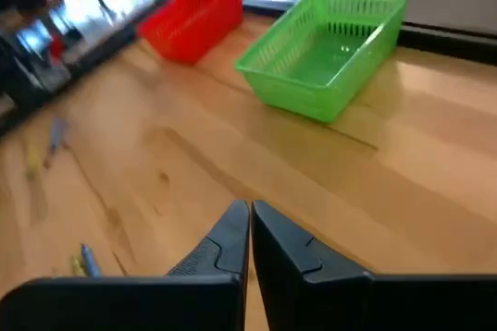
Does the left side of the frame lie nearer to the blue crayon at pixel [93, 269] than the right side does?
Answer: yes
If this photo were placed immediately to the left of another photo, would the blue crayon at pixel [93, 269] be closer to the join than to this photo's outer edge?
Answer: no
